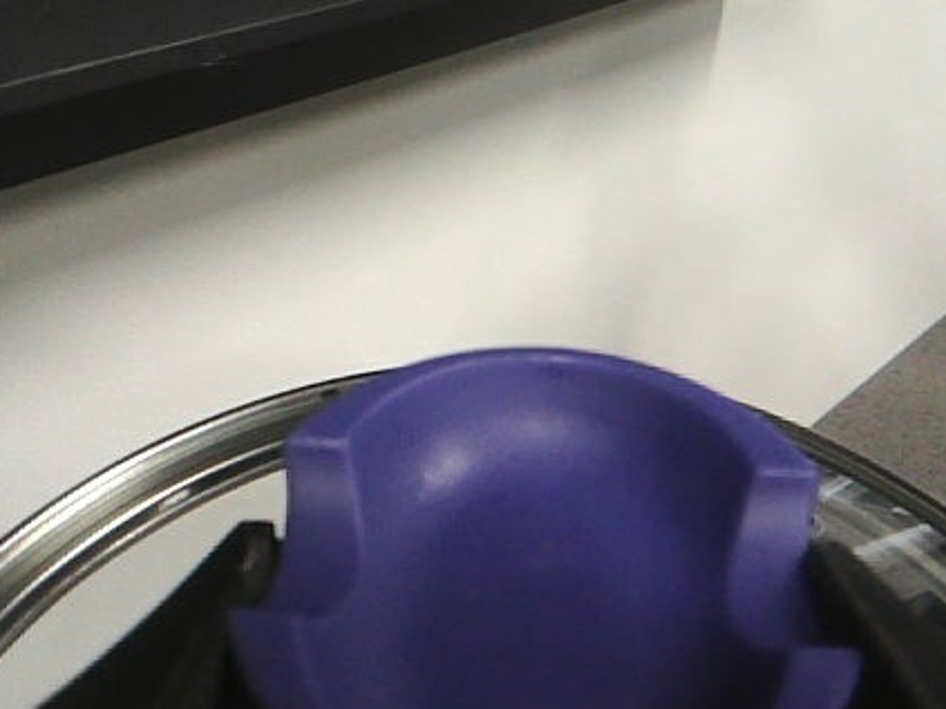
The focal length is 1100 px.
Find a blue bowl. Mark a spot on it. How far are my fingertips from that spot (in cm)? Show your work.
Where the fingertips would meet: at (539, 608), depth: about 11.6 cm
Blue bowl: at (533, 636), depth: about 11.1 cm
Forward = object depth - fingertip depth = 11.1 - 11.6 = -0.5 cm
Right of the fingertips: about -0.1 cm
Down from the fingertips: about 0.1 cm
Total distance = sqrt(forward^2 + right^2 + down^2) = sqrt((-0.5)^2 + (-0.1)^2 + 0.1^2) = 0.5 cm
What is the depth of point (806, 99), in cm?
58.6
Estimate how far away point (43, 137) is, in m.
0.236
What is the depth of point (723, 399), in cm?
12.7
